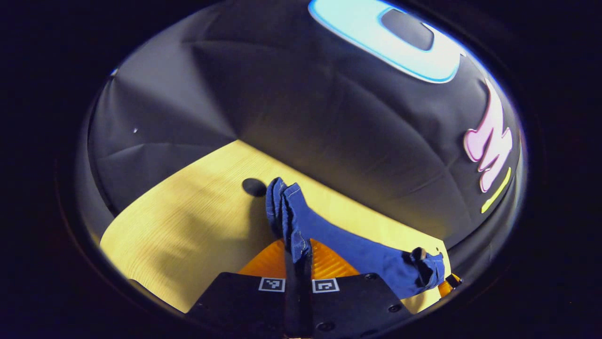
Query: From where this photo was taken, how far away is point (229, 275)?
Result: Estimated at 2.3 inches.
